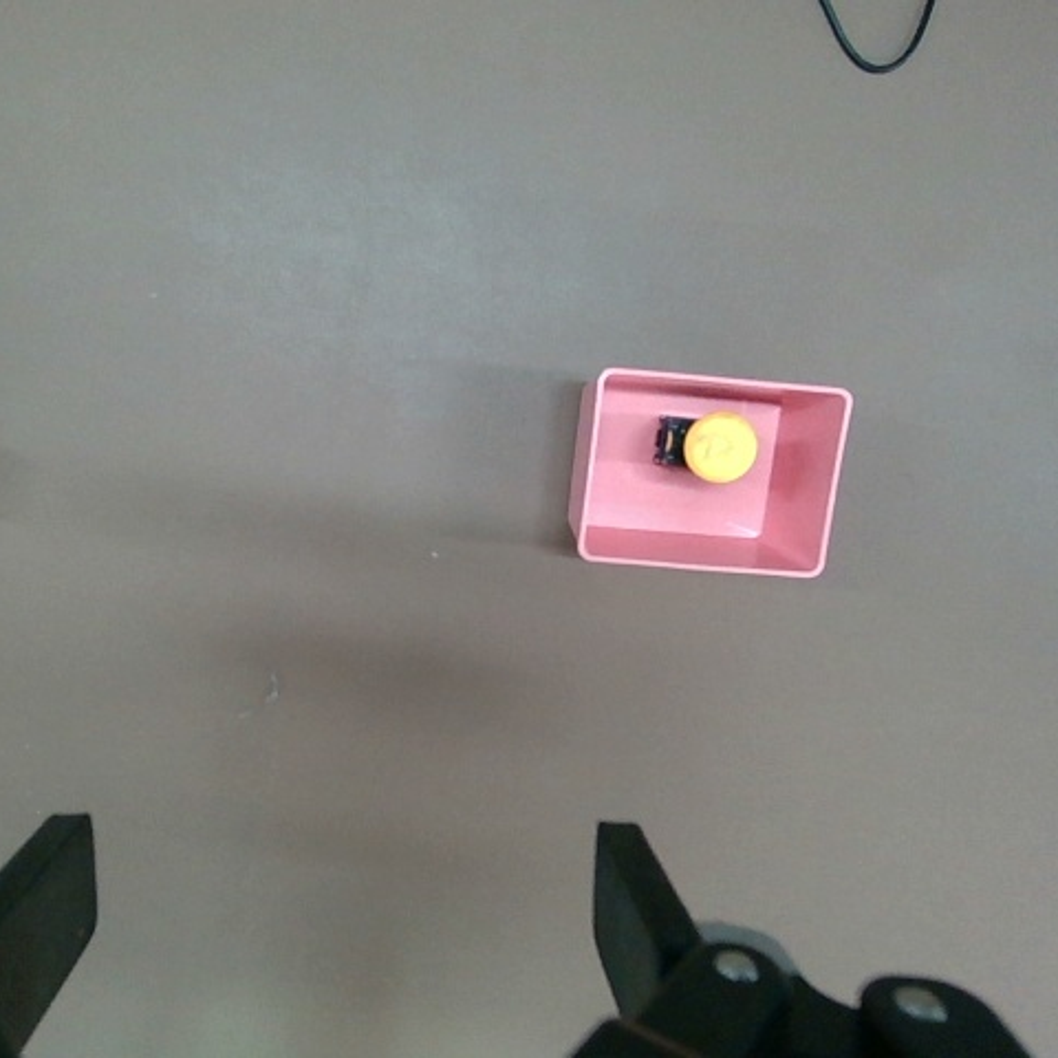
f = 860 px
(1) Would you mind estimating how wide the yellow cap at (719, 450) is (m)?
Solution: About 0.041 m, judging by the image.
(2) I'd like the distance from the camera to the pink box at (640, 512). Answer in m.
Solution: The pink box at (640, 512) sits about 0.553 m away.
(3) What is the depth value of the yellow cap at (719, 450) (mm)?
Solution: The yellow cap at (719, 450) sits about 465 mm away.
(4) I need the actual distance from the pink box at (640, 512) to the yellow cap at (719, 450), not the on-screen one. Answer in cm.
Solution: Looks like 9.6 cm.
